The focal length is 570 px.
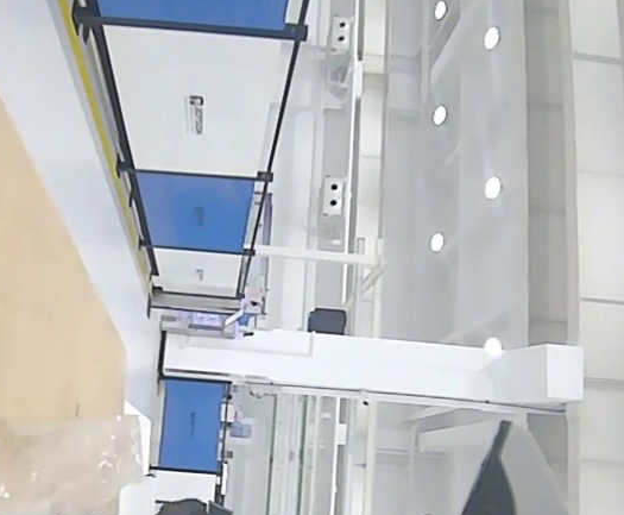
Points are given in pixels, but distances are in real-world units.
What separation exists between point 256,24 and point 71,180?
121.4cm

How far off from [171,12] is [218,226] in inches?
86.70

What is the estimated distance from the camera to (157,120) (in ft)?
12.124

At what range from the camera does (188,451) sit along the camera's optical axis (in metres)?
6.011

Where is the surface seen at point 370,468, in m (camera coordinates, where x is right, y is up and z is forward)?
(0.739, -2.482, 6.648)

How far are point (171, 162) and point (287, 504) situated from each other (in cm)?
452.8

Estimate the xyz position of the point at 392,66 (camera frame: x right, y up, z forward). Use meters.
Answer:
(0.939, 2.287, 7.907)

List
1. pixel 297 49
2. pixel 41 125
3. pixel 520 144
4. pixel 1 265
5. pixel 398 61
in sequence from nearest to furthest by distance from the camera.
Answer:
pixel 1 265 → pixel 41 125 → pixel 297 49 → pixel 520 144 → pixel 398 61

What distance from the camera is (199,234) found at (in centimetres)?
509.6

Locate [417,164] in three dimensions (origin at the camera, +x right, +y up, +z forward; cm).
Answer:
(126.0, 108.6, 772.1)

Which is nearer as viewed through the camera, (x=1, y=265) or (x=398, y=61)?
(x=1, y=265)

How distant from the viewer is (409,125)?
780.4 centimetres

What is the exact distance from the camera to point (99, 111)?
3.504 meters

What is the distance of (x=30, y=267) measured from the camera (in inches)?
7.09

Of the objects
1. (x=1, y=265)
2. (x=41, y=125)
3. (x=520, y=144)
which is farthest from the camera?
(x=520, y=144)

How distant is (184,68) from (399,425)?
5006 mm

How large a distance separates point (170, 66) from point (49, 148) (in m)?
0.907

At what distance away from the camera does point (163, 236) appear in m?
5.146

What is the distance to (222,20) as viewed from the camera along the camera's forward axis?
118.99 inches

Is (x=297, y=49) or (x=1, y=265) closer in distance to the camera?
(x=1, y=265)

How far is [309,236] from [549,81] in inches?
109.94

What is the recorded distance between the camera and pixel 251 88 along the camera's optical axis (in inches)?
136.31

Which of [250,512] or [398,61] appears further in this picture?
[398,61]
